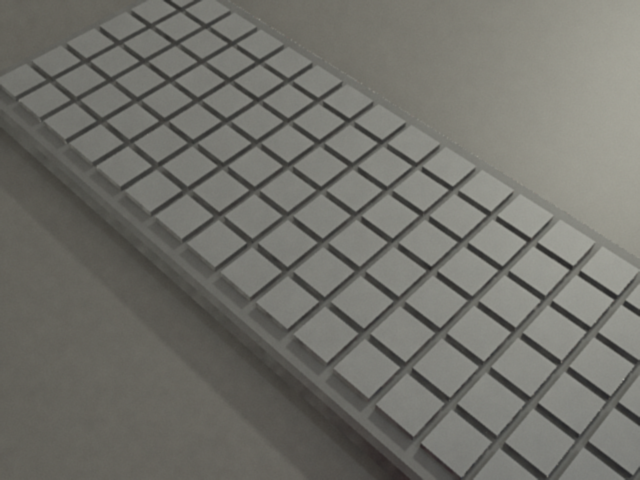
(1) Next, the distance between the point at column 533, row 195 and the point at column 152, row 2. [centimetres] Round it. Reply in plain English.
Solution: Estimated: 21 centimetres.
(2) The point at column 323, row 232 is how far from the camera, in centimetres? Round it. Reply in plain English.
Solution: Roughly 29 centimetres.
(3) Depth-wise, how much farther is the point at column 152, row 2 than the point at column 594, row 423, in centimetres? Round it. Reply in plain English.
Solution: About 13 centimetres.
